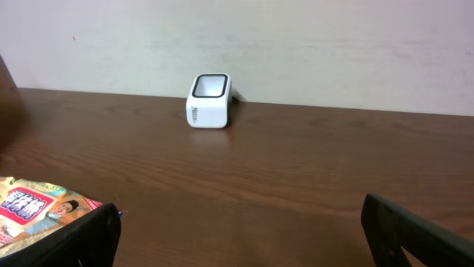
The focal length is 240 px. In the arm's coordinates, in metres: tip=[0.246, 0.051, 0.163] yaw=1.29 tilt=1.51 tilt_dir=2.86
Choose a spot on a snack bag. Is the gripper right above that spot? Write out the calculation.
Snack bag: pixel (40, 207)
Where the gripper would land: below the picture
Offset right in the picture ≈ -0.248 m
Offset up in the picture ≈ 0.147 m
Picture right, in the arm's axes = (cos(yaw), sin(yaw)) = (cos(1.29), sin(1.29)) = (0.277, 0.961)
Picture up, in the arm's axes = (-sin(yaw), cos(yaw)) = (-0.961, 0.277)
Move = offset right × picture right + offset up × picture up = -0.248 × (0.277, 0.961) + 0.147 × (-0.961, 0.277) = (-0.210, -0.198) m
Target = tip + move = (0.246, 0.051) + (-0.210, -0.198) = (0.036, -0.147) m
Distance to move = √((-0.210)² + (-0.198)²) = 0.289 m
Lined up (within 0.02 m)? 0.289 ≥ 0.02, so no
